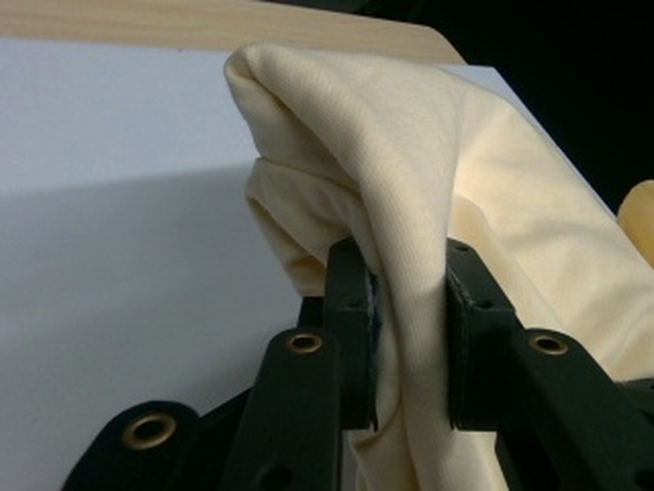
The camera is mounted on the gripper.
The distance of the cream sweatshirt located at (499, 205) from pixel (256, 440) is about 136 millimetres.
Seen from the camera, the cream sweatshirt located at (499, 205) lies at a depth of 161 millimetres.
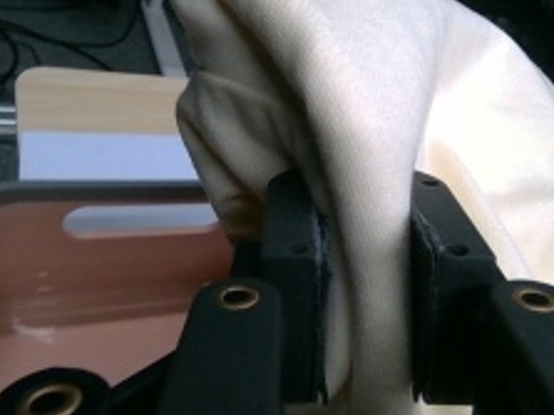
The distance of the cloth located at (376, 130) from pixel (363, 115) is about 3 millimetres.
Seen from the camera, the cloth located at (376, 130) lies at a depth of 90 millimetres.
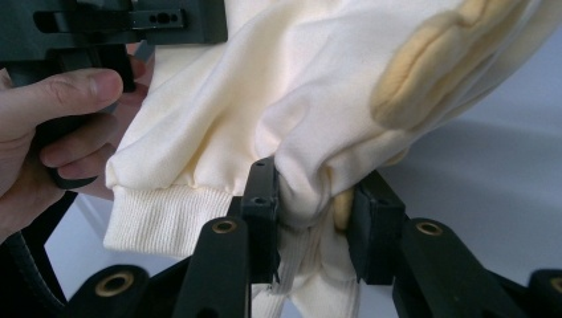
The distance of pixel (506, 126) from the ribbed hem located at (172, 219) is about 183 millimetres.
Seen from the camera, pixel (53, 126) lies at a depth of 168 millimetres.
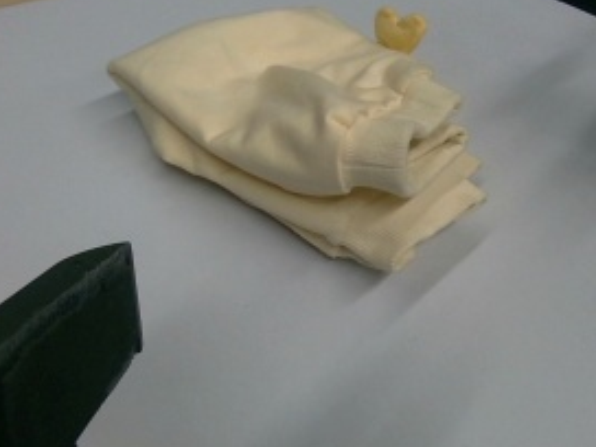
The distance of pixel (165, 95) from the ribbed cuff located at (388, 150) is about 133 millimetres.
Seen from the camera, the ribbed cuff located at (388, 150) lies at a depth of 198 millimetres.
